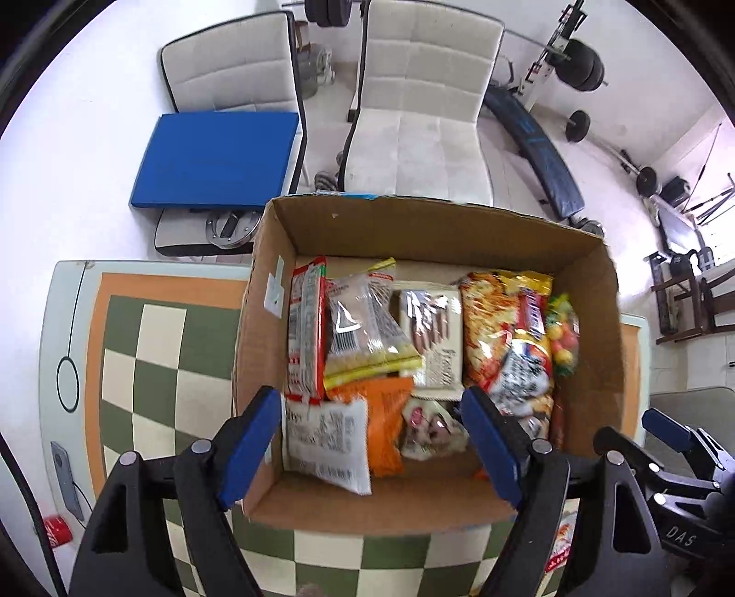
Would you say point (518, 374) is behind point (260, 473), depth-wise, from the camera's view? Return a boolean. Answer: true
So how far away from us is point (582, 291) in this picture? Answer: 24.6 centimeters
what is distance of the box located at (426, 229) to the camera Answer: 23.4 centimeters
Compute the depth of point (563, 429) in camera coordinates. Answer: 25.0 centimeters
If I'm looking through this camera, how far away is point (454, 307)? Answer: 26.2 centimeters
